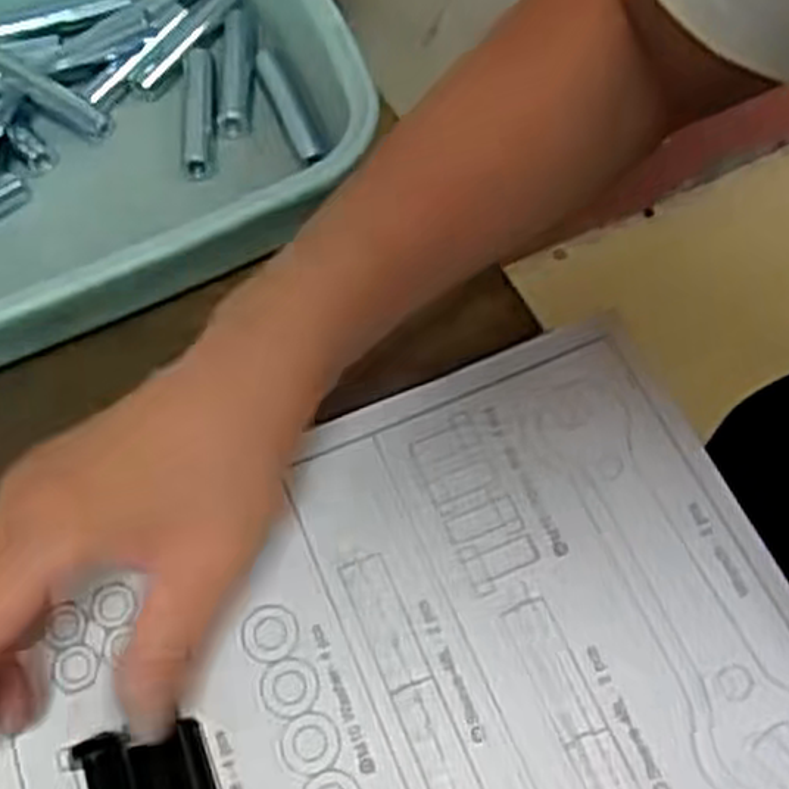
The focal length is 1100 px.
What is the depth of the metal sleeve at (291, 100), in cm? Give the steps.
Opposite edges: (259, 48), (315, 163)
Actual span ≈ 6.0 cm
Apparent span = √((315 − 259)² + (163 − 48)²) = 128 px
Distance from the camera = focal length × actual span / apparent span = 1100 × 6.0 / 128 = 51.6 cm
